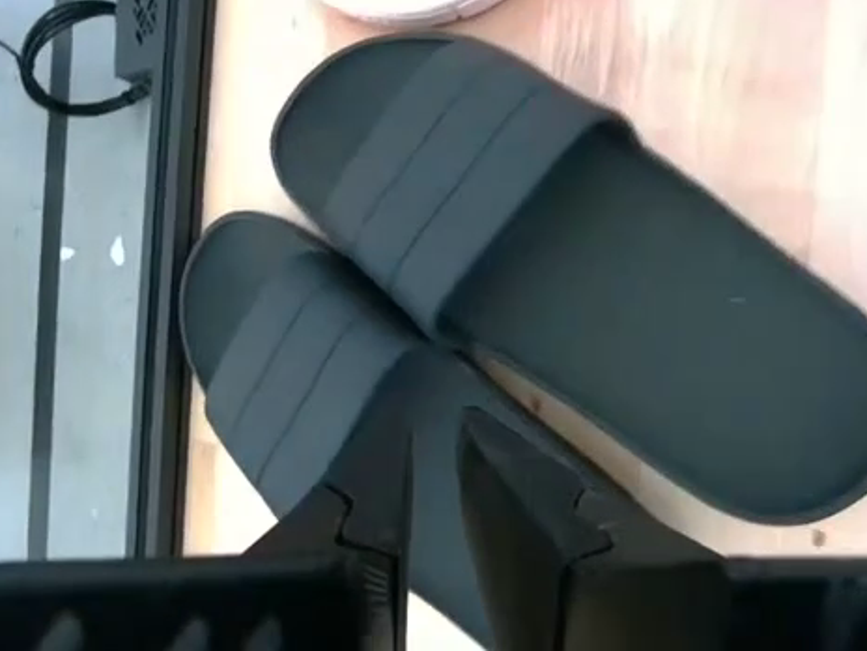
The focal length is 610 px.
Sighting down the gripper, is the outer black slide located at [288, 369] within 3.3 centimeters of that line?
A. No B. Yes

A

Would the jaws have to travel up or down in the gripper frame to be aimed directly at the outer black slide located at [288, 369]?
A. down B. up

A

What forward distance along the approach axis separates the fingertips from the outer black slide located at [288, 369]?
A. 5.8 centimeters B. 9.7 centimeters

B

